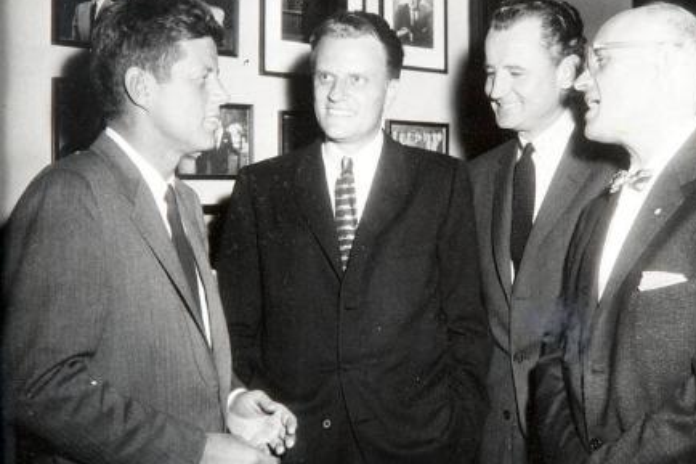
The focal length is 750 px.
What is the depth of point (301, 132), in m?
3.111
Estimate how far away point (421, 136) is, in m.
3.541
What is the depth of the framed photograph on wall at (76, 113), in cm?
249.4
